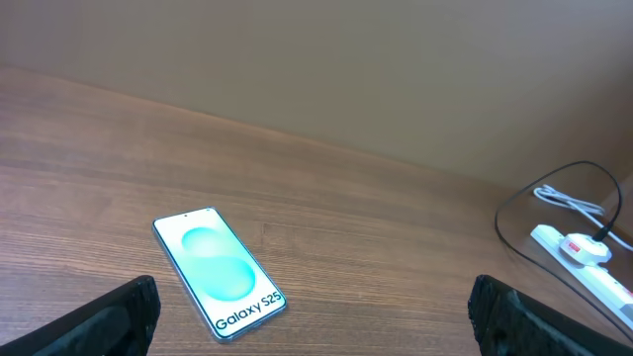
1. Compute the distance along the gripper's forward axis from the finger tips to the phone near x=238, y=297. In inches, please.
about 5.3 in
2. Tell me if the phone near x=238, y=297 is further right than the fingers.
no
